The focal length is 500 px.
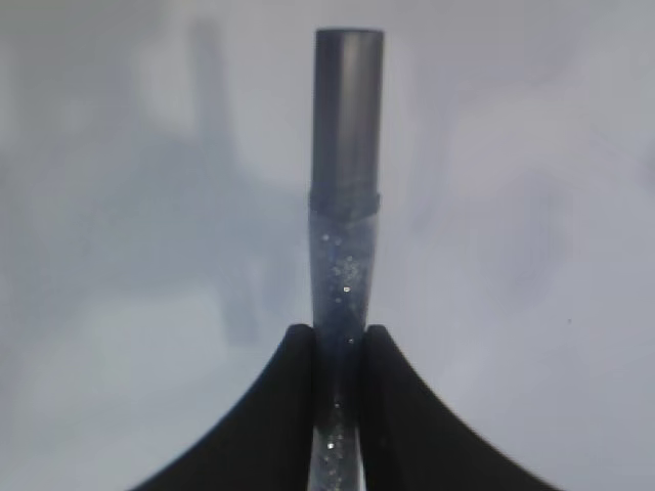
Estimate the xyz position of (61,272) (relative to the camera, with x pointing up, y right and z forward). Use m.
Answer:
(-0.020, -0.123, 0.235)

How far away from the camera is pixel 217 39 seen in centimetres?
23.4

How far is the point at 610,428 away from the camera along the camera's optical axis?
0.248 metres

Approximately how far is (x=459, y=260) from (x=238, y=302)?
10.7 centimetres

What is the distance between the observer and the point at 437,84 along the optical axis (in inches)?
9.41

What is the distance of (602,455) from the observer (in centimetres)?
24.8

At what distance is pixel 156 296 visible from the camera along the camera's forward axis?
23.7cm

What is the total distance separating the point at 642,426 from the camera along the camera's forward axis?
0.249m

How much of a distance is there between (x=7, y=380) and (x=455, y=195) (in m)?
0.227

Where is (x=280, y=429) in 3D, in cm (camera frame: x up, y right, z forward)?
(-3.0, -0.7, 7.6)

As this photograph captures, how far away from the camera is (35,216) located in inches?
9.21

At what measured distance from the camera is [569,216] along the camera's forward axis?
24.4 cm

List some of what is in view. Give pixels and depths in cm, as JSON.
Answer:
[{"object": "colored glue", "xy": [343, 215], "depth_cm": 9.5}]

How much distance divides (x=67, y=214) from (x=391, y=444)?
0.210 metres

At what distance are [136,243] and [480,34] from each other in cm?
18.9

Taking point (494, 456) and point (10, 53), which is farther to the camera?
point (10, 53)

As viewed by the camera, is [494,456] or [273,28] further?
[273,28]

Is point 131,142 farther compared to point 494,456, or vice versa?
point 131,142
